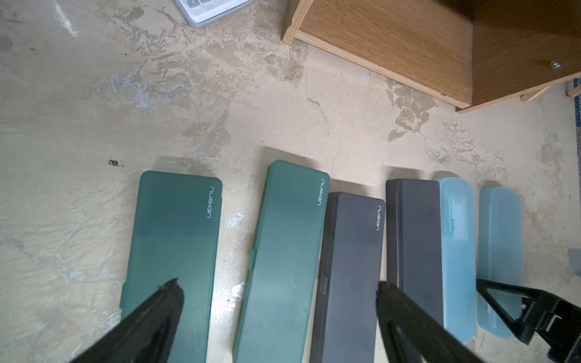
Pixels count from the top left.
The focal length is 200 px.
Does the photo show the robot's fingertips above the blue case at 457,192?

Nope.

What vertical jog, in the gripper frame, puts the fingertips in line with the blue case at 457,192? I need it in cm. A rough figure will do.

7 cm down.

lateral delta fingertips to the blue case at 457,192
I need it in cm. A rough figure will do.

26 cm right.

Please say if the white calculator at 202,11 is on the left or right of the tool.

Left.

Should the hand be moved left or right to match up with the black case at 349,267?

Right.

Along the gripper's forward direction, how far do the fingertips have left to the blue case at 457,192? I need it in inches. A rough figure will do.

8 in.

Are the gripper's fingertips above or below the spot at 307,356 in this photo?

Above.

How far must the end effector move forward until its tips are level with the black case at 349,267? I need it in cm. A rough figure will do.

9 cm.

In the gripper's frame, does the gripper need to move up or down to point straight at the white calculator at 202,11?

Up.

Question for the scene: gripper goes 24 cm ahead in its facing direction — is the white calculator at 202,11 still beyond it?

Nope.

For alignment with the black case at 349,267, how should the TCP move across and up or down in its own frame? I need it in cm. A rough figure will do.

8 cm right / 10 cm down.

